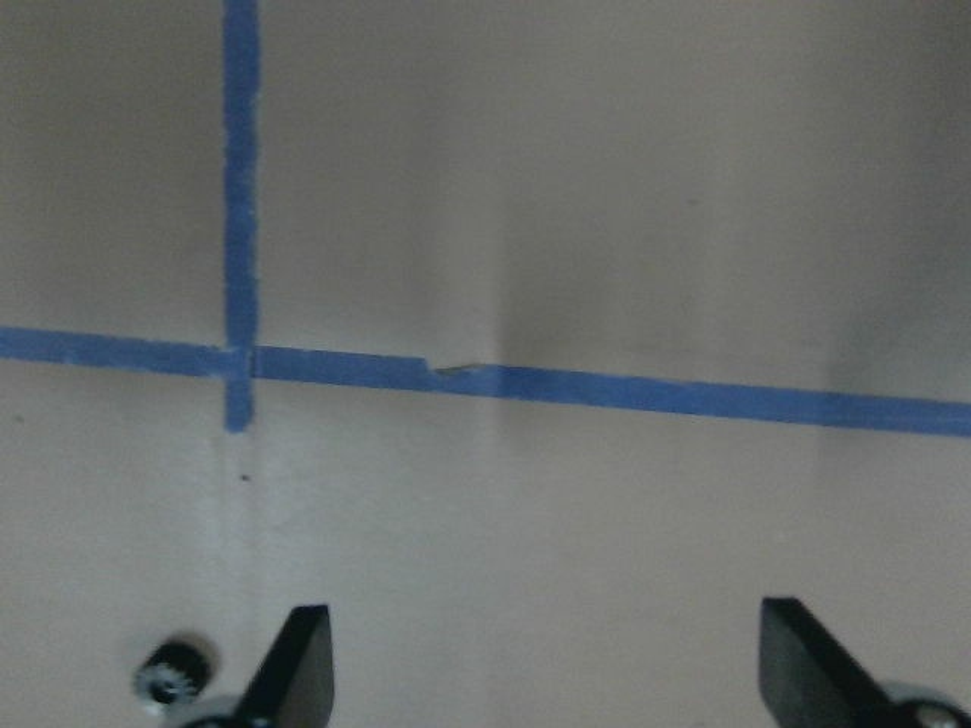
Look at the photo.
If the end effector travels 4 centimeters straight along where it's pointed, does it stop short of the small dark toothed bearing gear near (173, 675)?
Yep.
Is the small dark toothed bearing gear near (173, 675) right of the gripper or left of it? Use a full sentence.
The small dark toothed bearing gear near (173, 675) lies to the gripper's left.
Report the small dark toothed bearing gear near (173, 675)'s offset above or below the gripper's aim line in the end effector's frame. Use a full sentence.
The TCP, moving up or down in the gripper's own frame to center on the small dark toothed bearing gear near (173, 675), needs to go 4.9 centimeters down.
